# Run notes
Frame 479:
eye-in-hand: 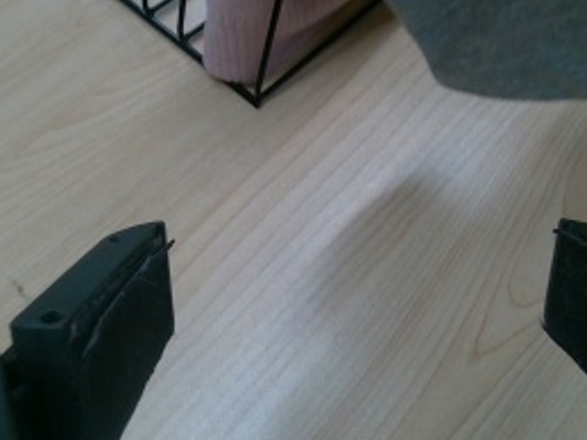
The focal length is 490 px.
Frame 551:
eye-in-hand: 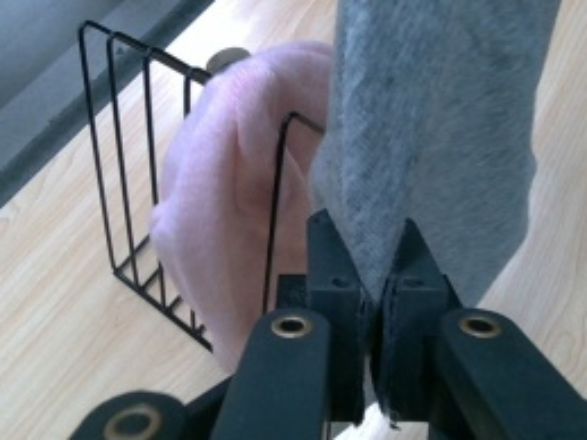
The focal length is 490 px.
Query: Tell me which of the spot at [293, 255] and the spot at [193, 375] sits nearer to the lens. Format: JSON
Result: {"answer": "spot at [293, 255]"}
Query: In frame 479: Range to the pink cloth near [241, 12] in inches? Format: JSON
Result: {"answer_in": 8.7}
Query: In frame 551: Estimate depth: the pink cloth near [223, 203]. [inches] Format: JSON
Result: {"answer_in": 8.5}
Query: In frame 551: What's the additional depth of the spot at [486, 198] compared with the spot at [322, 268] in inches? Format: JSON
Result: {"answer_in": 2.2}
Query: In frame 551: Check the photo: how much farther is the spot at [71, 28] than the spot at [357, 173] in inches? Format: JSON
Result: {"answer_in": 59.9}
